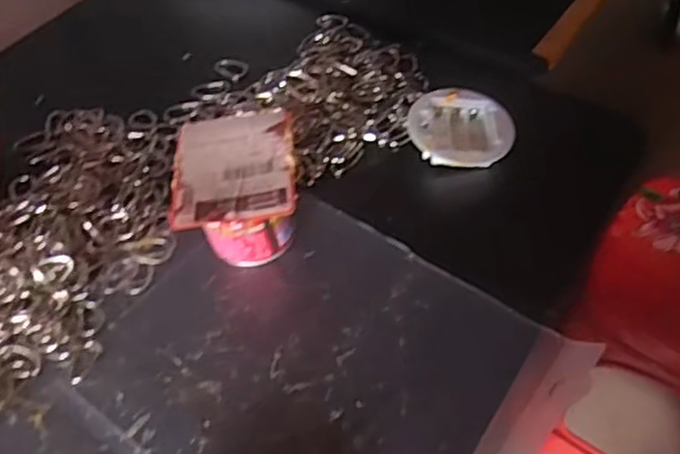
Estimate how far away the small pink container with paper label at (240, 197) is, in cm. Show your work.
Edges: (240, 113), (240, 268)
Real span ≈ 11.3 cm
Span in the image = 268 − 113 = 155 px
Focal length ≈ 700 px
Depth = focal length × real span / span in the image = 700 × 11.3 / 155 = 51.0 cm
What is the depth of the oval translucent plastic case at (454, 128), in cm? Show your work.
Edges: (406, 129), (515, 129)
Real span ≈ 9.2 cm
Span in the image = 515 − 406 = 109 px
Depth = focal length × real span / span in the image = 700 × 9.2 / 109 = 59.1 cm
